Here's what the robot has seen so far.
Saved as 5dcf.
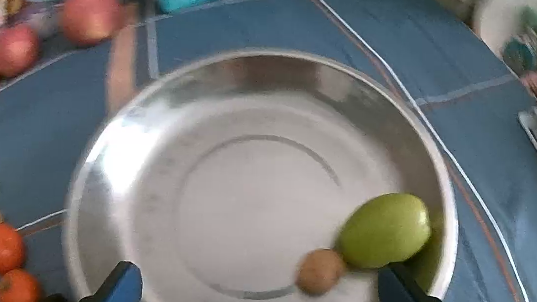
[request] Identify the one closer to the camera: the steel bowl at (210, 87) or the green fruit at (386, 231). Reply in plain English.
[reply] Of the steel bowl at (210, 87) and the green fruit at (386, 231), the one in front from the camera's view is the green fruit.
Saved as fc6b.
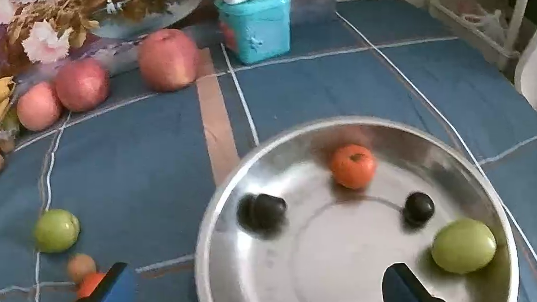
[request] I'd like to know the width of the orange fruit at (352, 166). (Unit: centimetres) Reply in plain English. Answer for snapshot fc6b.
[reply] The width across the orange fruit at (352, 166) works out to 3.9 cm.
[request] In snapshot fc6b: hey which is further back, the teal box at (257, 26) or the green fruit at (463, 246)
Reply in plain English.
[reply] Given the teal box at (257, 26) and the green fruit at (463, 246), the farther one from the lens is the teal box.
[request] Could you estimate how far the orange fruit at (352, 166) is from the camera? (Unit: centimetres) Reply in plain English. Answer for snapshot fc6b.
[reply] The camera is separated from the orange fruit at (352, 166) by 22.6 cm.
